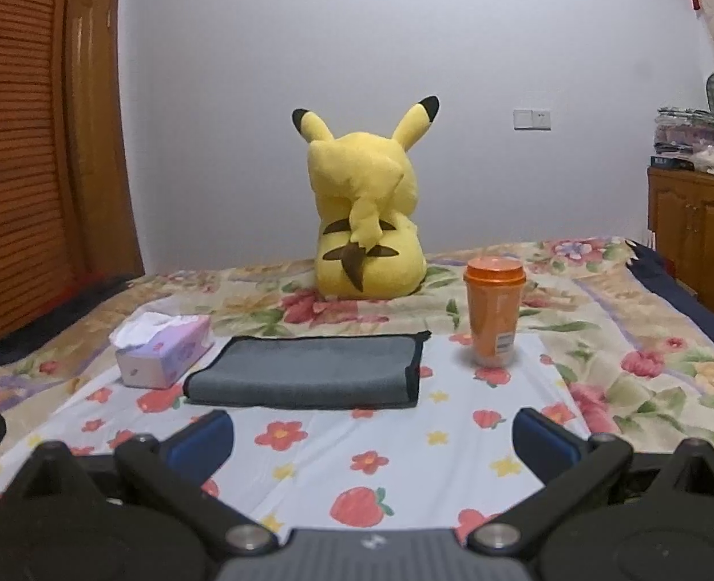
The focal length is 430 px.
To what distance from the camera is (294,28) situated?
161.9 cm

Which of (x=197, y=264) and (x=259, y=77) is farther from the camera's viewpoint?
(x=197, y=264)

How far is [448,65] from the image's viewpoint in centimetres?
159.5

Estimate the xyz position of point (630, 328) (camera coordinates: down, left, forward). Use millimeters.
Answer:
(59, -465, 612)

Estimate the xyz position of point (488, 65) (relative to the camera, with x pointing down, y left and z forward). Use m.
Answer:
(-0.971, -0.549, 1.566)

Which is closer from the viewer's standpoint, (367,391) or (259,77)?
(367,391)

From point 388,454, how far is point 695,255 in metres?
1.58

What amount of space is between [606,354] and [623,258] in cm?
51.2

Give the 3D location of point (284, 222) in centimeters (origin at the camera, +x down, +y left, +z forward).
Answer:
(-31.3, 33.0, 189.7)

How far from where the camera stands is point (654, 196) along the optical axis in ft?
5.09

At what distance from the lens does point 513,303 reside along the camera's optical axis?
495 mm

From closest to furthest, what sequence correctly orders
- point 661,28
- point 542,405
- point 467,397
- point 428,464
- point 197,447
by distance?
1. point 197,447
2. point 428,464
3. point 542,405
4. point 467,397
5. point 661,28

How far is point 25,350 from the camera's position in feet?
2.13

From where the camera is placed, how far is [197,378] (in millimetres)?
508

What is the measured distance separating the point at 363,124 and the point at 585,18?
1157 mm

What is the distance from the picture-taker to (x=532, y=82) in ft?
5.11

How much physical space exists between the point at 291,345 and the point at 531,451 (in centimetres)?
54.2

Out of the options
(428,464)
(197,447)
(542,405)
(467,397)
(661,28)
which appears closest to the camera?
(197,447)

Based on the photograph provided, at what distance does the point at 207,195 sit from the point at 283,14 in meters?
0.92

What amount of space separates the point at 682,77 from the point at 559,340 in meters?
1.82

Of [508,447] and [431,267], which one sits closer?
[508,447]

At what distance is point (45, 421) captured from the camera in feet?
1.47

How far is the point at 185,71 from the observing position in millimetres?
1727
